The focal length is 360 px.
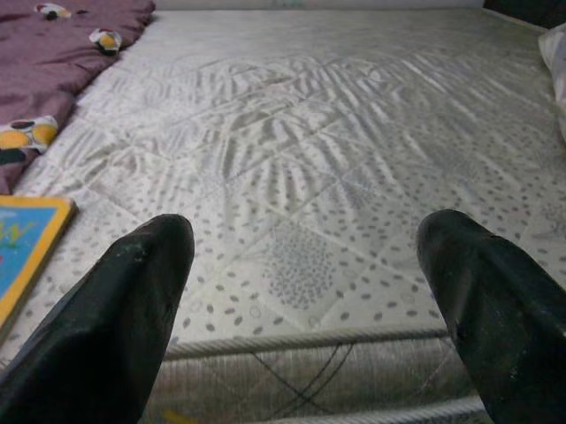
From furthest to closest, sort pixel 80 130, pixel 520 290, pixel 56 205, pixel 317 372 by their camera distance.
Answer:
pixel 80 130
pixel 56 205
pixel 317 372
pixel 520 290

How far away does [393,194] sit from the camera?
409mm

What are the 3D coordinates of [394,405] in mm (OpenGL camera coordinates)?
(86, -151, -282)

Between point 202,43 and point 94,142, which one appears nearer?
point 94,142

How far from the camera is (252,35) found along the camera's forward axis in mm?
968

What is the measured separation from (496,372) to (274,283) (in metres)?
0.25

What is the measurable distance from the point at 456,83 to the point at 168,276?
2.555 feet

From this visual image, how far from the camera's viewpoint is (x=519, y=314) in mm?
61

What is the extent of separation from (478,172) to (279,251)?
0.938 ft

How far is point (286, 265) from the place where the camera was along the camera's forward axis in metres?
0.33

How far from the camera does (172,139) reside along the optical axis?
1.680ft

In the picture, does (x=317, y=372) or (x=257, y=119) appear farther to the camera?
(x=257, y=119)

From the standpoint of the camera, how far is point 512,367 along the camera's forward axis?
64 mm

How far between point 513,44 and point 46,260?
1143 mm

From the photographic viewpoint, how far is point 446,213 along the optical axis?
0.323 feet

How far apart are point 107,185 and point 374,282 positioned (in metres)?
0.33

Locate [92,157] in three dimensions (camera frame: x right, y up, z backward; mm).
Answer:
(-256, 74, -475)

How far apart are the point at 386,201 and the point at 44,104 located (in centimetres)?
51.5

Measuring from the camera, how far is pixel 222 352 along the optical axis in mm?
266

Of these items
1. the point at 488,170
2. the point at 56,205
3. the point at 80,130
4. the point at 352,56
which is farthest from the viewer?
the point at 352,56

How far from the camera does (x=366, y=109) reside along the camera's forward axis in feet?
1.98

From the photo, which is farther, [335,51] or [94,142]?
[335,51]

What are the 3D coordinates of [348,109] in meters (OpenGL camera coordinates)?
(0.105, 0.175, -0.601)
